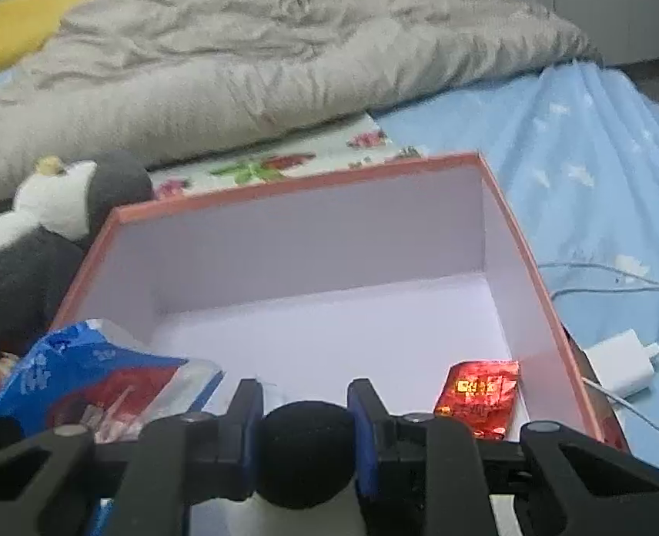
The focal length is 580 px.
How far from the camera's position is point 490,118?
27.52 inches

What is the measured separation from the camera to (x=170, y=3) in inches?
40.01

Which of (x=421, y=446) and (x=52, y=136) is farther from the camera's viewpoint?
(x=52, y=136)

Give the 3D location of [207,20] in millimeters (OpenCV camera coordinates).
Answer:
(-212, -438, 929)

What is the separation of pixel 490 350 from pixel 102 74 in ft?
2.681

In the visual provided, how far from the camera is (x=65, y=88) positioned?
0.909m

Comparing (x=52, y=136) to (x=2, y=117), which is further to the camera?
(x=2, y=117)

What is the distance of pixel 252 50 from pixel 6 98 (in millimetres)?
523

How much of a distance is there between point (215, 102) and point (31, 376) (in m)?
0.548

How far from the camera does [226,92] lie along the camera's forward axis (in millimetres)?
705

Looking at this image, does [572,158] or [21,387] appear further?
[572,158]

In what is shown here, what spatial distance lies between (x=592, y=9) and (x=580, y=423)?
75.28 inches

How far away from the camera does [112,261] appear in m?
0.436

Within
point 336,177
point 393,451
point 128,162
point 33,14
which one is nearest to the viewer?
point 393,451

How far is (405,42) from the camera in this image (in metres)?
0.760

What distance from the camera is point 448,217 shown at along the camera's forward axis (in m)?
0.454

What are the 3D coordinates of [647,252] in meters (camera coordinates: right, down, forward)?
(0.290, -0.013, 0.465)

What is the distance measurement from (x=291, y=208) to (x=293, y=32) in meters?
0.550

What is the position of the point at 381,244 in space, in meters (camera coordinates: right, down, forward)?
(0.043, -0.019, 0.471)

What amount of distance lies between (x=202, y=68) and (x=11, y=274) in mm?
403

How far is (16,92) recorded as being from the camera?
997mm

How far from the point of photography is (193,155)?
721 mm

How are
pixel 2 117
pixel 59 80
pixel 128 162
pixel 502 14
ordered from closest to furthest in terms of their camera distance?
pixel 128 162
pixel 2 117
pixel 502 14
pixel 59 80
